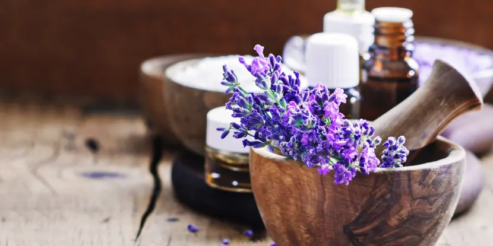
the wooden bowl seen at 192,107 real width - 85 millimetres
distance from camera to the wooden pestle - 595 millimetres
the amber glass bottle seen at 388,63 measured width - 30 millimetres
camera depth of the wooden bowl seen at 192,107 - 696 millimetres
estimated 3D distance, the wooden pestle seen at 430,108 to the wooden bowl seen at 192,107 - 162 millimetres
